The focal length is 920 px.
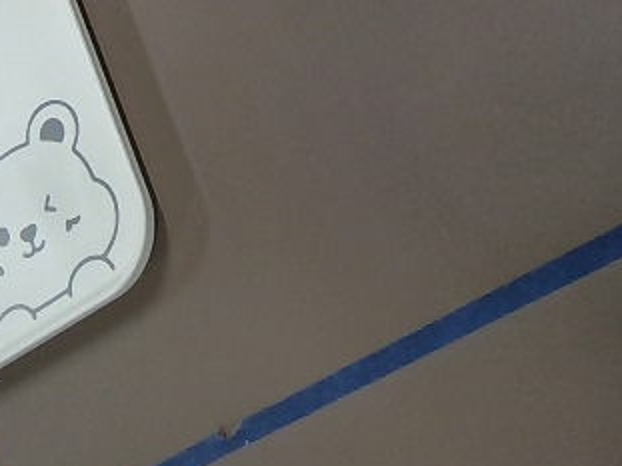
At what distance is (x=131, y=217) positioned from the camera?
407mm

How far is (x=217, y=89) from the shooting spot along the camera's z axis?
1.286 feet

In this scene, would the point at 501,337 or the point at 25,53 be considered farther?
the point at 25,53

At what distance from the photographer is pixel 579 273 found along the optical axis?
1.043ft

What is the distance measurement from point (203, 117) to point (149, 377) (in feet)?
0.369

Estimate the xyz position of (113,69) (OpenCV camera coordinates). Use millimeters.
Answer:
(-90, -75, 419)

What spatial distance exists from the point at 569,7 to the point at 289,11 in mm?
116

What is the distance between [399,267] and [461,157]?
0.048 m

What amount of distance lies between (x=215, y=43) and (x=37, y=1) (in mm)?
106

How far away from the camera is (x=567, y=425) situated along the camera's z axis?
319 millimetres

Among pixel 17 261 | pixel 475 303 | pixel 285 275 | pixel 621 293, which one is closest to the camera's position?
pixel 621 293

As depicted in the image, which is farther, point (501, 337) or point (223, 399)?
point (223, 399)

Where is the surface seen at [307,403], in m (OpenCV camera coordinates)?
(-0.001, 0.065, 0.366)

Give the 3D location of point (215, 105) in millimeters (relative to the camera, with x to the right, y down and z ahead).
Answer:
(-41, -55, 392)

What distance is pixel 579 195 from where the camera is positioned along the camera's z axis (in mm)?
319

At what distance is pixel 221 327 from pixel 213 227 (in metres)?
0.041

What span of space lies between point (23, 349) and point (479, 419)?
0.679ft

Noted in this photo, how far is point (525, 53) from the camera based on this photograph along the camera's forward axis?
1.080ft

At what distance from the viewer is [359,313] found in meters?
0.357

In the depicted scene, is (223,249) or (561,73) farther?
(223,249)

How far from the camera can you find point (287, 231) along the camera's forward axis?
0.373 meters

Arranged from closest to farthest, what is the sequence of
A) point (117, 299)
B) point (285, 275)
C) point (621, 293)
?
1. point (621, 293)
2. point (285, 275)
3. point (117, 299)

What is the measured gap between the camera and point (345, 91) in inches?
14.31
